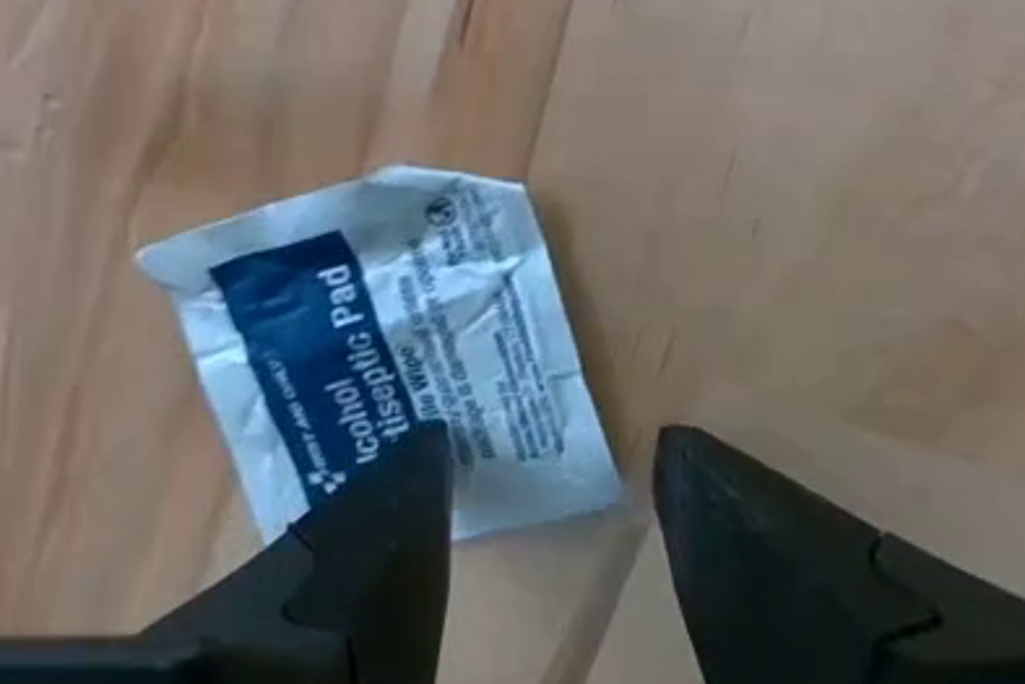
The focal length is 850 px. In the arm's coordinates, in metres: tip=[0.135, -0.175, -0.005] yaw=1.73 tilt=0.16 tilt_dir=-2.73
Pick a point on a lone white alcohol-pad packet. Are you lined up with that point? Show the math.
Lone white alcohol-pad packet: at (391, 375)
Going straight down, the gripper lands at: (563, 454)
Gap right in the picture ~ -0.023 m
Gap up in the picture ~ 0.011 m
Picture right, in the arm's axes = (cos(yaw), sin(yaw)) = (cos(1.73), sin(1.73)) = (-0.159, 0.987)
Picture up, in the arm's axes = (-sin(yaw), cos(yaw)) = (-0.987, -0.159)
Move = gap right * picture right + gap up * picture up = -0.023 * (-0.159, 0.987) + 0.011 * (-0.987, -0.159) = (-0.007, -0.024) m
Goal = tip + move = (0.135, -0.175) + (-0.007, -0.024) = (0.128, -0.199) m
Length of the move = sqrt((-0.007)**2 + (-0.024)**2) = 0.025 m
Lined up (within 0.02 m)? 0.025 >= 0.02, so no
